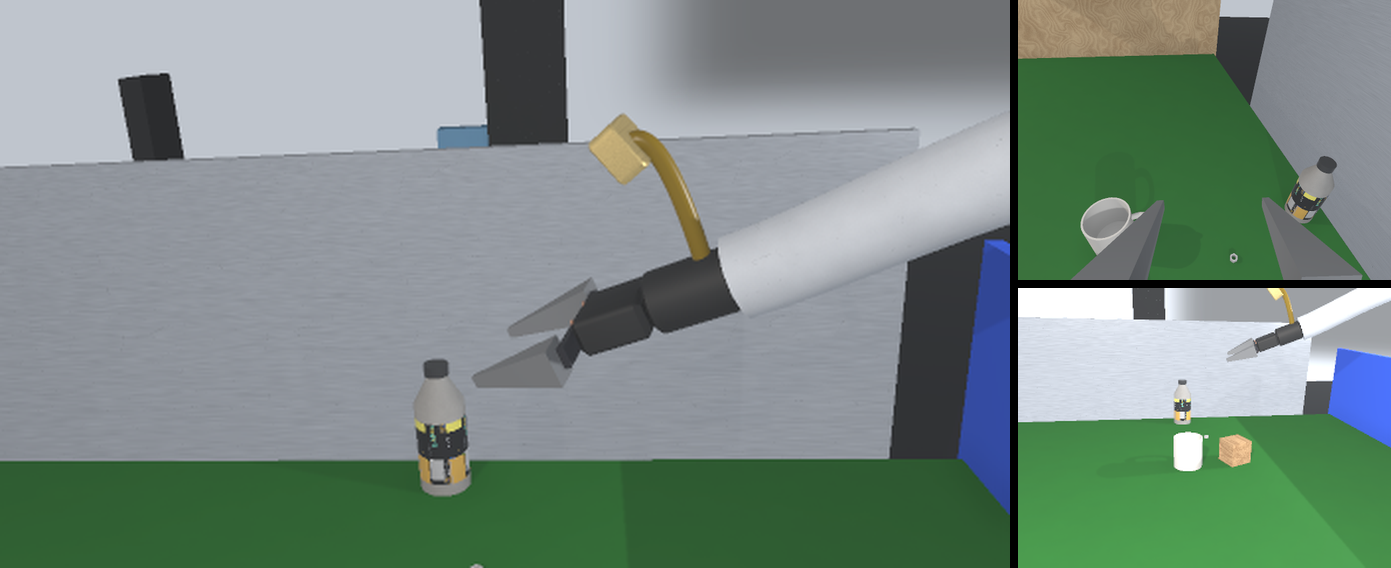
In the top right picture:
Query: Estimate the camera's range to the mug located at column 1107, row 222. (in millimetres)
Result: About 443 mm
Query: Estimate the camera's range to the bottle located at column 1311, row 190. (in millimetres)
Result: About 406 mm
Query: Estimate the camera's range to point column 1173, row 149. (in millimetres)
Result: About 618 mm
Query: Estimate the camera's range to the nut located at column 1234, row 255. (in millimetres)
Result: About 416 mm
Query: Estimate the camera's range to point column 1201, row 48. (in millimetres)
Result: About 1106 mm
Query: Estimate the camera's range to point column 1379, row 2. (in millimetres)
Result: About 580 mm
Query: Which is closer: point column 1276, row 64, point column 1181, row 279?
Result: Point column 1181, row 279
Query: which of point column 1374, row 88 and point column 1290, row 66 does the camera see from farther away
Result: Point column 1290, row 66
